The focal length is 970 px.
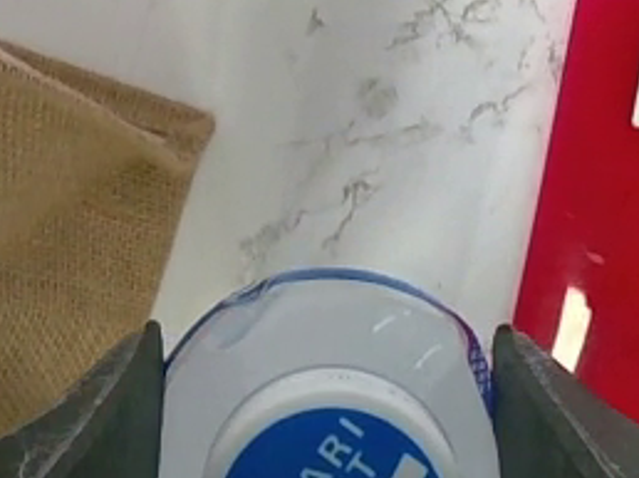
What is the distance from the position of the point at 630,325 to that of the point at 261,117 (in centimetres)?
13.4

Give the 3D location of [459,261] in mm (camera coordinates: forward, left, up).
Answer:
(307, -44, -7)

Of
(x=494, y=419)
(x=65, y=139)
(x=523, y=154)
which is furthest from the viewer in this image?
(x=523, y=154)

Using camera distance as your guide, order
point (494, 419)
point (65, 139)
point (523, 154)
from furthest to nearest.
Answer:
point (523, 154) → point (65, 139) → point (494, 419)

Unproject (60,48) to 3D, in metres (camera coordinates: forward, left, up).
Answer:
(0.324, 0.086, 0.064)

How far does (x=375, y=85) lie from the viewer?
312mm

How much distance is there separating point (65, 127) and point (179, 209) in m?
0.078

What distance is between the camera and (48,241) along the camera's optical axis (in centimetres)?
27.7

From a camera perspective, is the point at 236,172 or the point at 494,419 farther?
the point at 236,172

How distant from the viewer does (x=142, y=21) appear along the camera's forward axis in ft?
1.053

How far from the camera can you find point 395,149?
31.0cm

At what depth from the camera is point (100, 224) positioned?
292 millimetres

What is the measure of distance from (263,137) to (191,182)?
27 millimetres

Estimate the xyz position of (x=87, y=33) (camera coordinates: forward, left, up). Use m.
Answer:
(0.323, 0.077, 0.068)

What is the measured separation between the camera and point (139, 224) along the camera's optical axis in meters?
0.302

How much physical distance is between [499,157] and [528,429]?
19.6 cm

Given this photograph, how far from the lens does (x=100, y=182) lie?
11.43 inches

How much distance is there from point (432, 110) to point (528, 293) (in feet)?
0.215

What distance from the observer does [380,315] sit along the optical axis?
143 mm

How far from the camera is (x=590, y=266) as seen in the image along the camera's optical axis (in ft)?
0.981

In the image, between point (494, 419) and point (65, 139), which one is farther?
point (65, 139)
